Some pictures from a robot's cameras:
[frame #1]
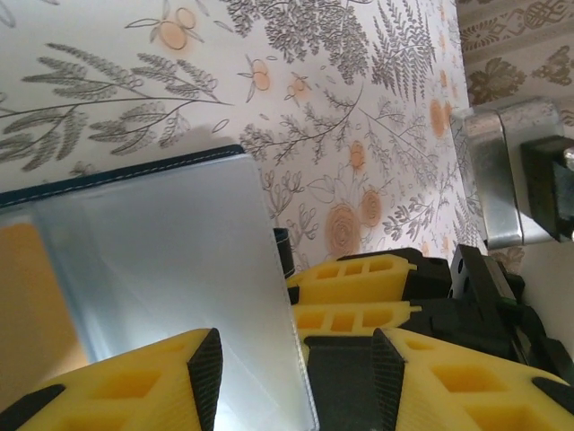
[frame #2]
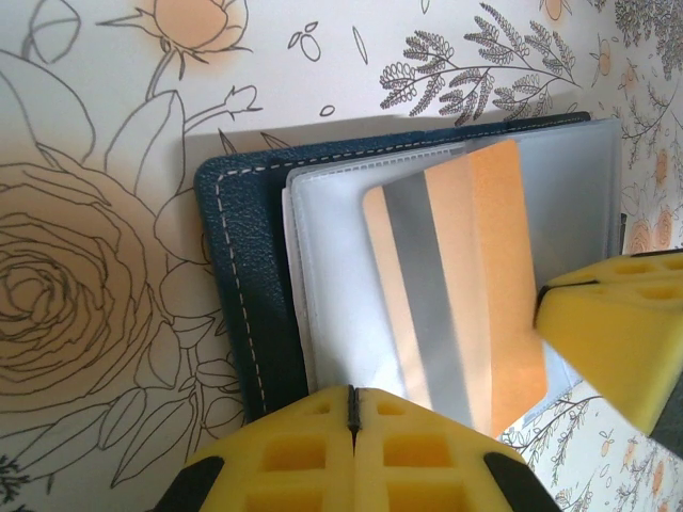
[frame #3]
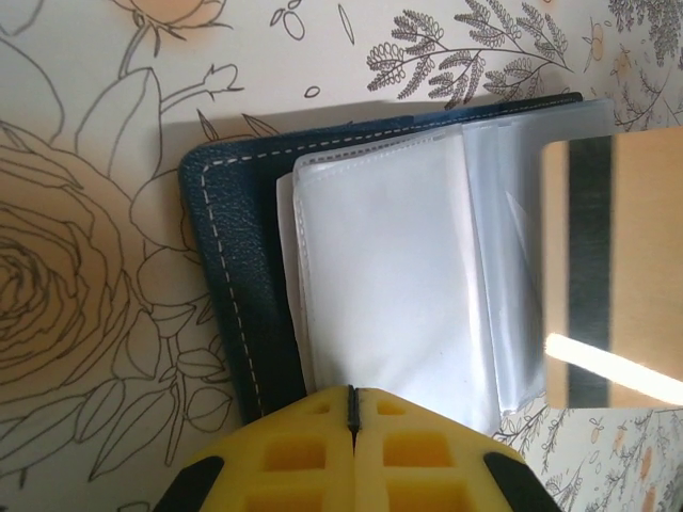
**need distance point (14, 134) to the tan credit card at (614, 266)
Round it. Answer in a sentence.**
The vector from point (14, 134) to the tan credit card at (614, 266) has a length of 6 inches.

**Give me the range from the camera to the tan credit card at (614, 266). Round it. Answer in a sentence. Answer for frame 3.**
The tan credit card at (614, 266) sits 5 inches from the camera.

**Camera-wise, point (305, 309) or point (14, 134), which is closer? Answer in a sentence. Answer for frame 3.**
In the depth comparison of point (305, 309) and point (14, 134), the closer one is point (14, 134).

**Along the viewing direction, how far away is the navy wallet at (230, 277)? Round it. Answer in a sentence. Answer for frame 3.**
The camera's distance to the navy wallet at (230, 277) comes out to 3 inches.

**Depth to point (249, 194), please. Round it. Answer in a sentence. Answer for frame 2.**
The camera is separated from point (249, 194) by 3 inches.

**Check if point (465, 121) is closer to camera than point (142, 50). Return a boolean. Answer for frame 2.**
False

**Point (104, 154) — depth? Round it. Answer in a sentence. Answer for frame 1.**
Seen from the camera, point (104, 154) lies at a depth of 5 inches.

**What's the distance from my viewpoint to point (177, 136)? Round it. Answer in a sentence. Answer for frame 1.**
The camera depth at point (177, 136) is 5 inches.

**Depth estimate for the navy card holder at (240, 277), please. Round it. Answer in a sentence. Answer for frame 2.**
The distance between the lens and the navy card holder at (240, 277) is 3 inches.

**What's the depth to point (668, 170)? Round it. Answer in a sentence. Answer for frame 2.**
The image puts point (668, 170) at a depth of 10 inches.

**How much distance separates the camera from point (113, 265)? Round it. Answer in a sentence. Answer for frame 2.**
The camera's distance to point (113, 265) comes out to 3 inches.

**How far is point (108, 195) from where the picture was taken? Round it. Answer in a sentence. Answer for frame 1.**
The distance from the camera to point (108, 195) is 4 inches.

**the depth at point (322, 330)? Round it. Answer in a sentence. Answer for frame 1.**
The camera's distance to point (322, 330) comes out to 5 inches.

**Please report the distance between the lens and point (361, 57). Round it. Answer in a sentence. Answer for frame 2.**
Along the camera's viewing axis, point (361, 57) is 4 inches out.

